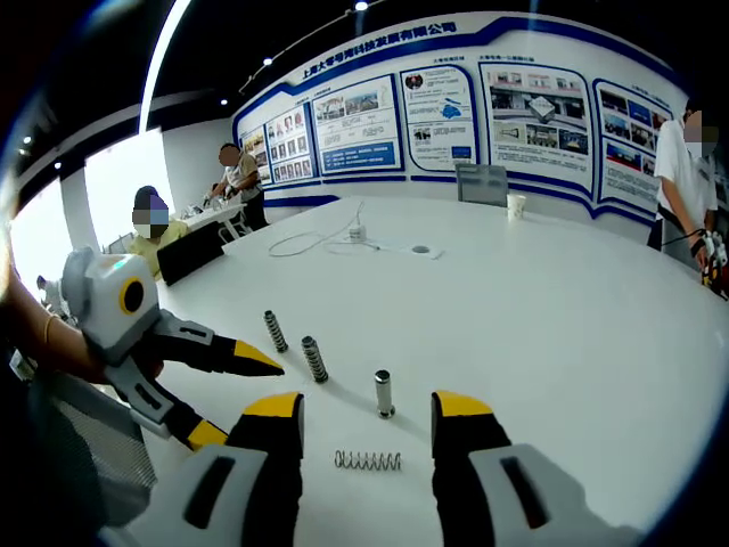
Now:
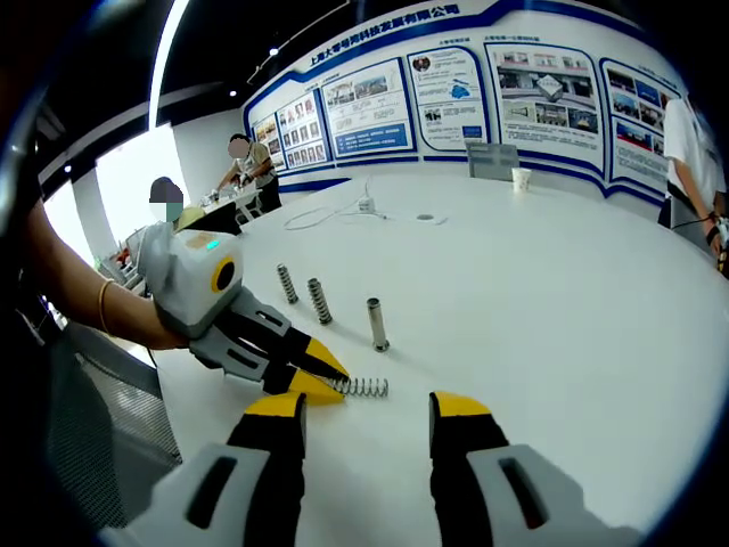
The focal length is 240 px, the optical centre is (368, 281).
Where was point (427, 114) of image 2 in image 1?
[417, 133]
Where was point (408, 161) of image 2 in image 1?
[395, 180]
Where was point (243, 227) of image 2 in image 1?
[226, 247]
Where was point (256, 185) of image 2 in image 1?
[241, 198]
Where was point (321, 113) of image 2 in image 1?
[310, 127]
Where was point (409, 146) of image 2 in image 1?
[397, 165]
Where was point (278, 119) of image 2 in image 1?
[266, 131]
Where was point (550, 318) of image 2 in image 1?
[556, 370]
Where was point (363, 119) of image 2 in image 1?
[352, 135]
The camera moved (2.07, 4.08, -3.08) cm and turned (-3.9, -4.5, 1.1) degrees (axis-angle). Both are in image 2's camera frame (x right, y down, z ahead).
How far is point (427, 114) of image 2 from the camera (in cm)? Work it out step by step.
Match in image 1: (417, 133)
Lens distortion: too large to triangulate
Depth ≈ 180.8 cm
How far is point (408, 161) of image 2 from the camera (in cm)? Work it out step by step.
Match in image 1: (395, 180)
Lens distortion: too large to triangulate
Depth ≈ 225.4 cm
